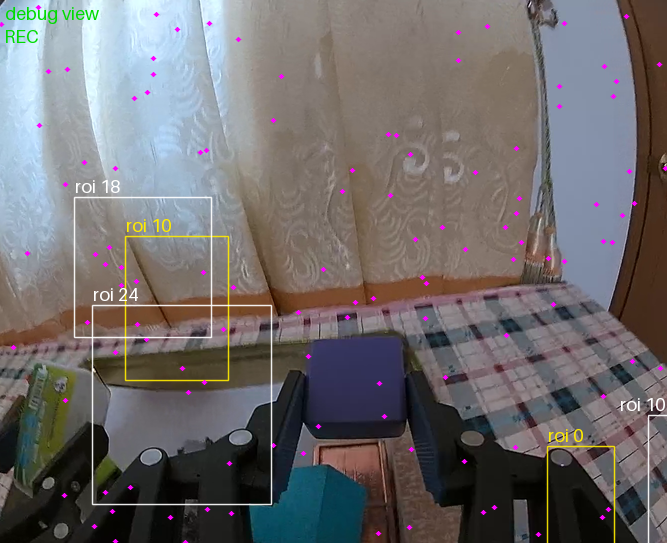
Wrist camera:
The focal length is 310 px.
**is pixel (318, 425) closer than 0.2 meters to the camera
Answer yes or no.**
Yes

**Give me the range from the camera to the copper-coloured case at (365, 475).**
0.136 meters, roughly.

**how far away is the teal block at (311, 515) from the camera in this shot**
Estimated at 0.087 meters.

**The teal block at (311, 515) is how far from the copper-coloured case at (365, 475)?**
I get 0.058 meters.

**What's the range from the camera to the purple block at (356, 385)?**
That's 0.109 meters.

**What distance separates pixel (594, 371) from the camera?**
I'd estimate 0.191 meters.

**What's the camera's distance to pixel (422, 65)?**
Roughly 0.220 meters from the viewpoint.

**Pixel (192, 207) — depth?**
About 0.274 meters from the camera.

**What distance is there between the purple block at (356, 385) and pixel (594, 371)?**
Just about 0.244 meters.

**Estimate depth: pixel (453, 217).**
Looks like 0.294 meters.

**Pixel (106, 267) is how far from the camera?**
About 0.297 meters.

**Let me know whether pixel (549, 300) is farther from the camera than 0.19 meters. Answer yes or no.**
Yes

